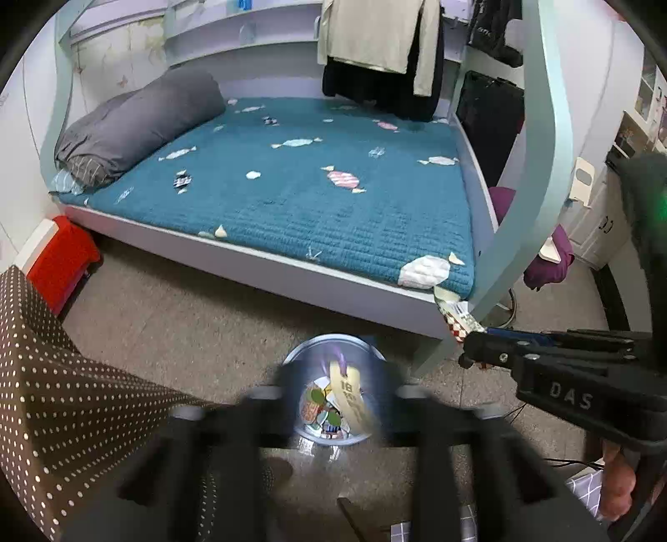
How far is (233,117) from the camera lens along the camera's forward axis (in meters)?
1.057

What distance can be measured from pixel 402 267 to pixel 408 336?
0.470 metres

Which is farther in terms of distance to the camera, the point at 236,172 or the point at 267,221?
the point at 236,172

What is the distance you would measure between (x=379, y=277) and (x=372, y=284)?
0.070ft

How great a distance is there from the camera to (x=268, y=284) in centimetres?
60.2

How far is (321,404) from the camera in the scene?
67.8 centimetres

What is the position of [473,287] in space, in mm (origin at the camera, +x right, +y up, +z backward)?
(275, -17, -463)

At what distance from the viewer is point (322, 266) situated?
0.507 m

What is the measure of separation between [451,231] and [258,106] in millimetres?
1289

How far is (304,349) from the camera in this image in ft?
1.816

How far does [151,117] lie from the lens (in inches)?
29.07

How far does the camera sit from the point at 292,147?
788 millimetres

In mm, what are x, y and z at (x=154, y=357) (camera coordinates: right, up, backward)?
(-672, -291, -742)

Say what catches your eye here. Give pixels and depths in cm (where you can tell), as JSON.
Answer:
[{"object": "bed", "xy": [271, 183], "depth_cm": 63.8}, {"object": "long cream wrapper", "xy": [350, 395]}, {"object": "floor", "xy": [179, 316], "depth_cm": 85.2}]

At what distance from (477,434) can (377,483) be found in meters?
0.749

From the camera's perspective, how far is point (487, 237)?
1.498 ft

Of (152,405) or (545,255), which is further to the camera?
(545,255)

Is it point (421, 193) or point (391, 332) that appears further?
point (391, 332)
